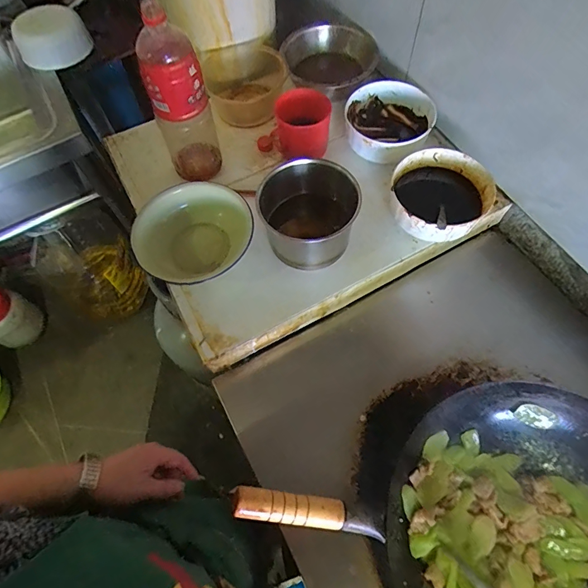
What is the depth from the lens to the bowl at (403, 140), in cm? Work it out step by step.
Edges: (344, 116), (437, 116)
Real size across the view: about 18.2 cm
Size in the image = 437 - 344 = 93 px
Focal length: about 390 px
Distance from the camera = focal length * real size / size in the image = 390 * 18.2 / 93 = 76.3 cm
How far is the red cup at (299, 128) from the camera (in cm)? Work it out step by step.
Edges: (303, 88), (303, 157)
Real size across the view: about 13.1 cm
Size in the image = 157 - 88 = 69 px
Distance from the camera = focal length * real size / size in the image = 390 * 13.1 / 69 = 74.0 cm
